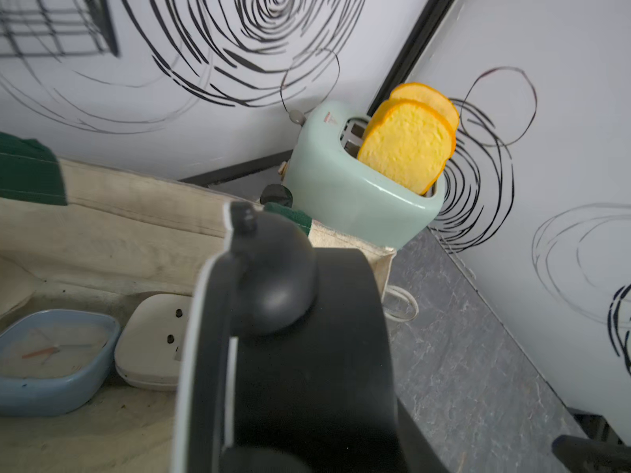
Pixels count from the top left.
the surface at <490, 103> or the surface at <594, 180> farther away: the surface at <490, 103>
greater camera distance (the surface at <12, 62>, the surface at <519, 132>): the surface at <519, 132>
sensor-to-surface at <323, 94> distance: 50.3 cm
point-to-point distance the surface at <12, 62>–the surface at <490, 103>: 62.8 cm
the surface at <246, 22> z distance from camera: 33.0 cm
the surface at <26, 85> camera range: 25.9 cm
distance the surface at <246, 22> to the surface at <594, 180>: 53.5 cm
